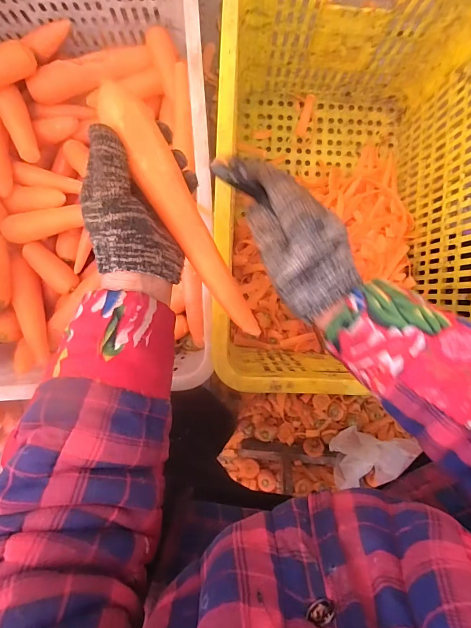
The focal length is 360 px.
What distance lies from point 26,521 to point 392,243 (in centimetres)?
62.2

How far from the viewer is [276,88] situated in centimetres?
69.6

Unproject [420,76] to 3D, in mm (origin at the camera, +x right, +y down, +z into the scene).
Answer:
(319, -408, 610)

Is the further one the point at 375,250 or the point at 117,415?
the point at 375,250

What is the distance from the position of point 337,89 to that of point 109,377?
68.2cm

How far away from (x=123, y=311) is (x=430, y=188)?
0.56 meters

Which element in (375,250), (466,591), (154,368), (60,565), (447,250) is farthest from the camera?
(375,250)

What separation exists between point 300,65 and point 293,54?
0.03 meters

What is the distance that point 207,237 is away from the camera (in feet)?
0.99

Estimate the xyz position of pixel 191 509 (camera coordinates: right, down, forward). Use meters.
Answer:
(-0.038, 0.174, 0.325)

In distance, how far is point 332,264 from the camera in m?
0.27

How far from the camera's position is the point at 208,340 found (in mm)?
440

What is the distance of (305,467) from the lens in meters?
0.74

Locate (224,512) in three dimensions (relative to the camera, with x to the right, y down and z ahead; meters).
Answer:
(-0.009, 0.173, 0.318)

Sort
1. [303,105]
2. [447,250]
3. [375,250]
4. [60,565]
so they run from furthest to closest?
[303,105], [375,250], [447,250], [60,565]

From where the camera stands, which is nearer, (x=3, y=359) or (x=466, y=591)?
(x=466, y=591)

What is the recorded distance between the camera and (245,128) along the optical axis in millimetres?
698

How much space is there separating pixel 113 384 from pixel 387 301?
0.666 ft

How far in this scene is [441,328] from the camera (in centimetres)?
24.8

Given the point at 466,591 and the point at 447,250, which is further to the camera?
the point at 447,250

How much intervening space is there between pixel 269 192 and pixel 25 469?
0.25 m

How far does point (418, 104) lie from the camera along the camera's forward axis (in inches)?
25.02

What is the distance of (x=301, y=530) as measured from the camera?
0.758 feet
